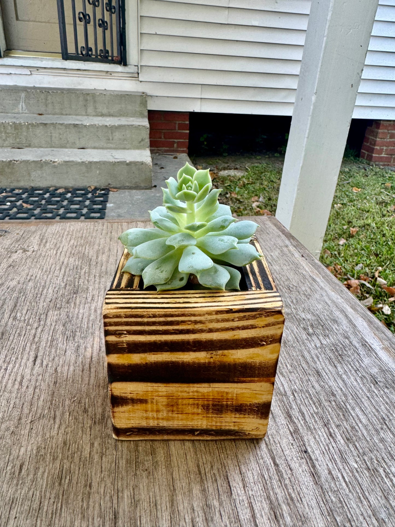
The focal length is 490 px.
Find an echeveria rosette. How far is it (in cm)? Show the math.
Pixel: (190, 238)
Edge pixels: (122, 269), (252, 222)
Size in pixels = sqrt((252 - 122)^2 + (269 - 222)^2) = 138 px
True size ≈ 9.1 cm
Depth = focal length * true size / size in pixels = 490 * 9.1 / 138 = 32.3 cm
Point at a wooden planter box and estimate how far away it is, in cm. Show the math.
Pixel: (193, 357)
Edge pixels: (109, 378), (281, 335)
Size in pixels = sqrt((281 - 109)^2 + (378 - 335)^2) = 177 px
True size ≈ 11.2 cm
Depth = focal length * true size / size in pixels = 490 * 11.2 / 177 = 31.0 cm
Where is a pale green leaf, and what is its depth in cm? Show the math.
Pixel: (139, 236)
Edge pixels: (118, 239), (164, 232)
Size in pixels = sqrt((164 - 118)^2 + (239 - 232)^2) = 47 px
True size ≈ 3.2 cm
Depth = focal length * true size / size in pixels = 490 * 3.2 / 47 = 33.4 cm
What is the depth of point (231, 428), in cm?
32.6
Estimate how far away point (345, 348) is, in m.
0.411
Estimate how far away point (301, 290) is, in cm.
49.9
